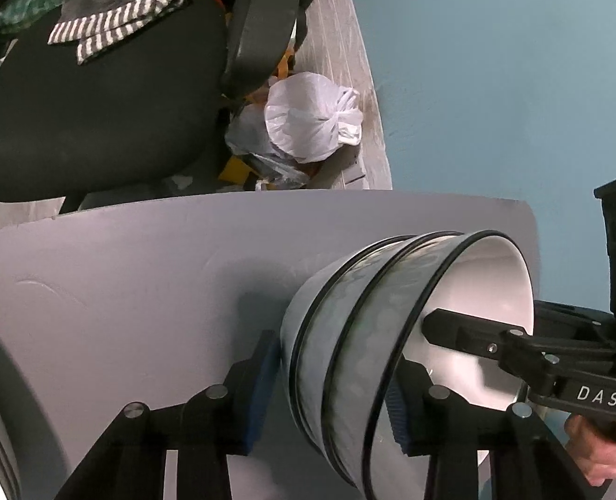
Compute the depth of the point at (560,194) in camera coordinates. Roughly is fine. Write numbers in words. twenty-three centimetres
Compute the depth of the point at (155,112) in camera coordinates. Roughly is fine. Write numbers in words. thirty-two centimetres
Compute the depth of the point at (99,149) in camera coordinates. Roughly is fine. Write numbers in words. twenty-nine centimetres
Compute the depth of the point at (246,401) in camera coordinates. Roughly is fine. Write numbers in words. seven centimetres
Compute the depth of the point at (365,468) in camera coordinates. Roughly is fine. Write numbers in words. six centimetres
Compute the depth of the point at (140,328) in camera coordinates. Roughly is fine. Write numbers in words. twelve centimetres
